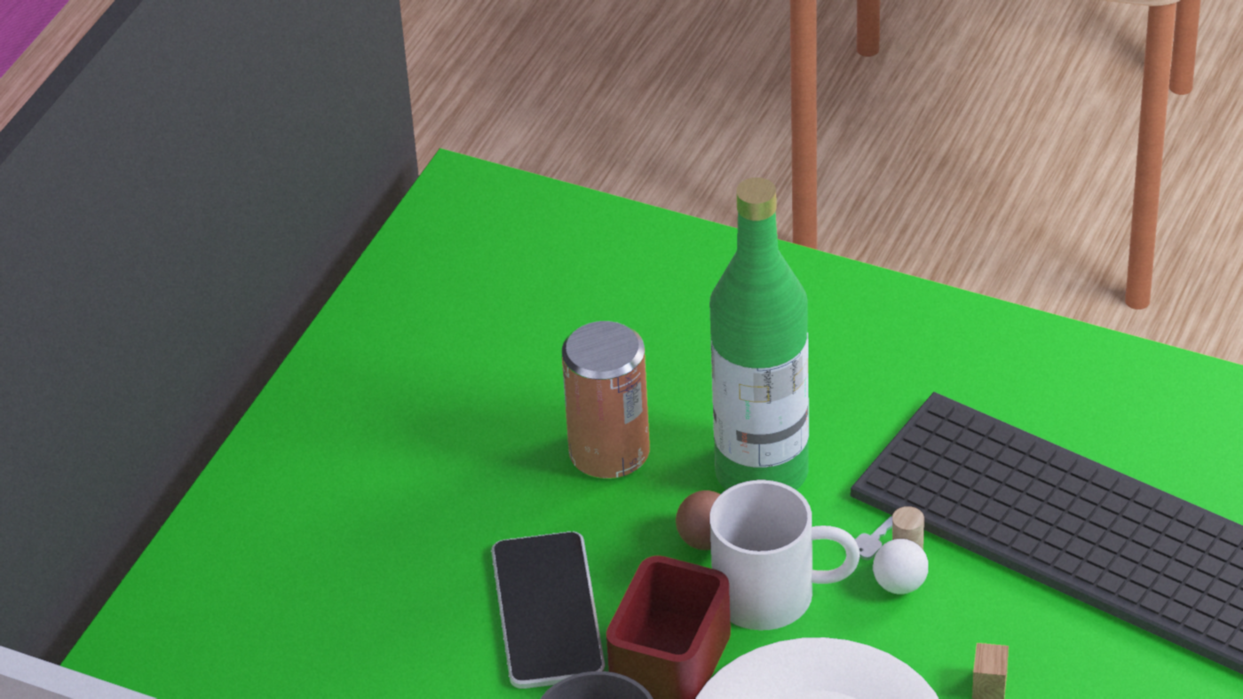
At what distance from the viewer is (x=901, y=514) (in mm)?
2739

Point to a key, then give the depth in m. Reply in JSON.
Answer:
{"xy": [872, 541], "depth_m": 2.770}

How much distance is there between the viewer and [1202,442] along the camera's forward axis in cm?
283.9

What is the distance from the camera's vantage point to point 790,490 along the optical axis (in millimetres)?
2700

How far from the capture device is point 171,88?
2.706m

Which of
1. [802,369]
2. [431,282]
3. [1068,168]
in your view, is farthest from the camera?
[1068,168]

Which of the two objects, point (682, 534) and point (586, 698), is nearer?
point (586, 698)

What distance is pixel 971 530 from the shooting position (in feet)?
9.054

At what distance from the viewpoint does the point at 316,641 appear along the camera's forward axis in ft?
8.937

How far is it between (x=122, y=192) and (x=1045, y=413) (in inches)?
30.54

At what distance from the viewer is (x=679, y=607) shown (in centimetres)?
271.8

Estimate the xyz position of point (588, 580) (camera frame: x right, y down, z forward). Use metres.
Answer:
(-0.026, 0.182, 2.747)

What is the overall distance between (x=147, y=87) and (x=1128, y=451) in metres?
0.840

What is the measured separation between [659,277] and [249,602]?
0.488 metres

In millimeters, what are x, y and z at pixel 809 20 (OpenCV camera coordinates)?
(201, -352, 3733)

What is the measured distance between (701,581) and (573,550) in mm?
132

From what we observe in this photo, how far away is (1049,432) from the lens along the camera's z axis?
285.4 centimetres

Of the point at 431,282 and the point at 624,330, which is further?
the point at 431,282

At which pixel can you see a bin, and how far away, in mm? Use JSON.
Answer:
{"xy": [670, 627], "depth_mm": 2715}
